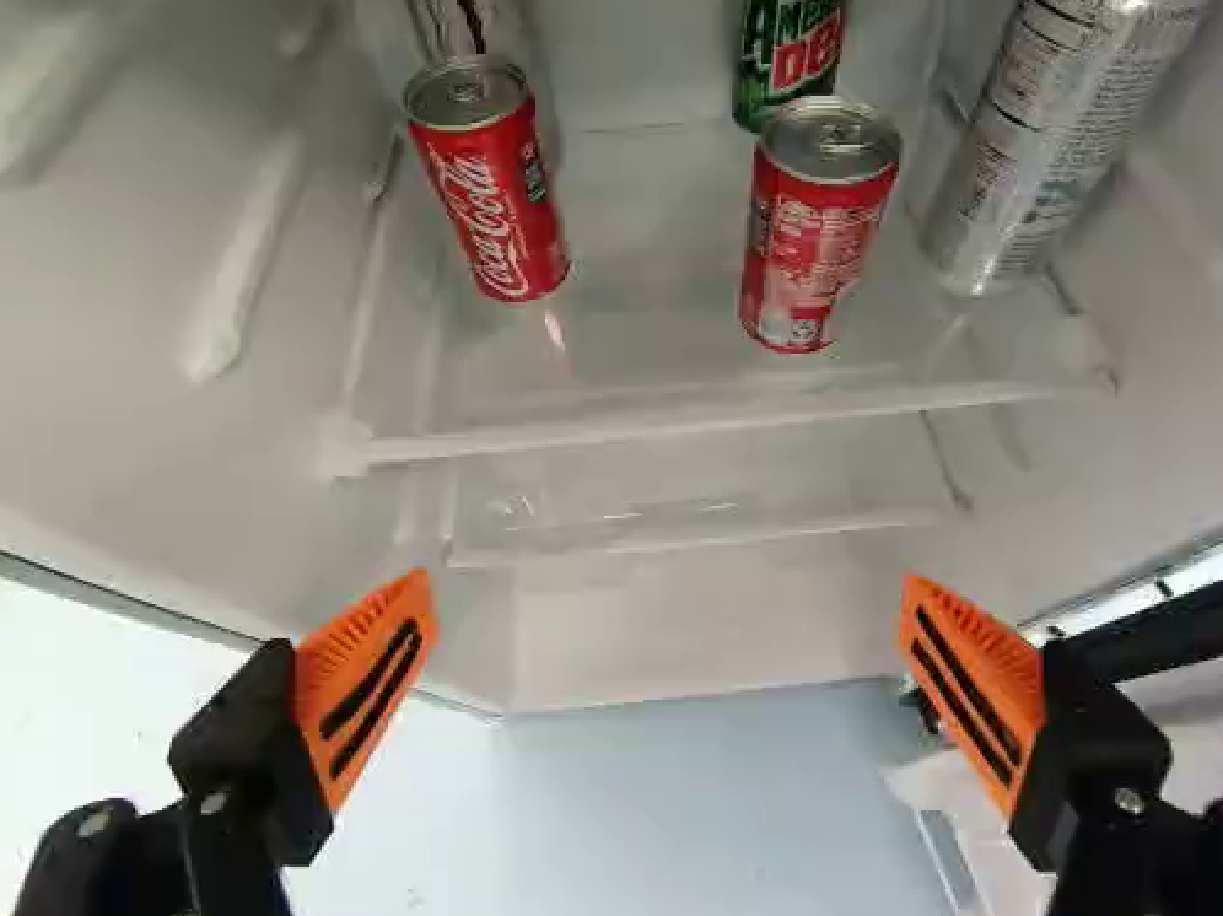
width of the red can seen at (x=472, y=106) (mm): 50
